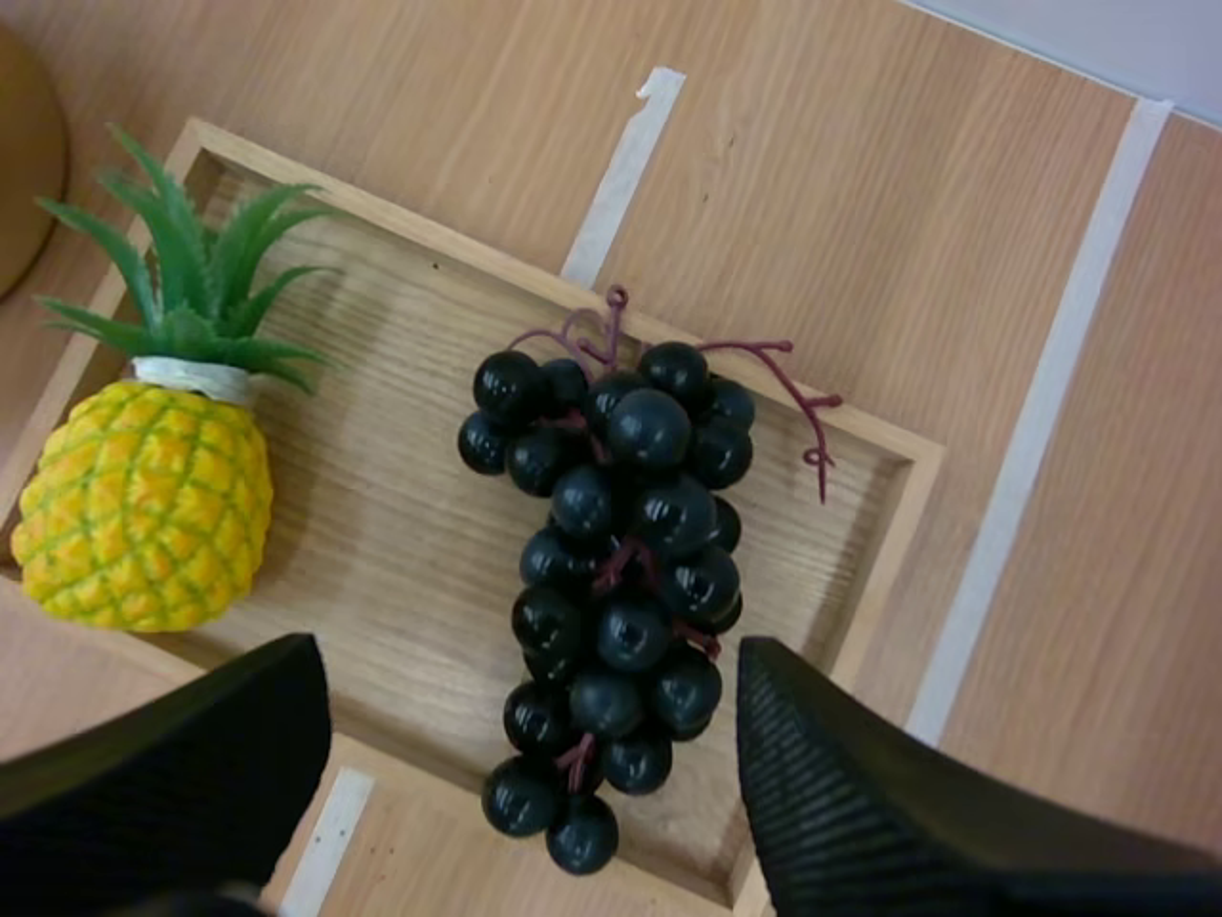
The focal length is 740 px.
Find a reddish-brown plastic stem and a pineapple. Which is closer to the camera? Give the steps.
Reddish-brown plastic stem: at (816, 457), depth ~ 23.9 cm
Pineapple: at (146, 501), depth ~ 18.4 cm
Compare the depths: 18.4 < 23.9
Closer: pineapple
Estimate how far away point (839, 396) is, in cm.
22.7
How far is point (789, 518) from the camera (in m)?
0.240
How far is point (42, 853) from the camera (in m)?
0.060
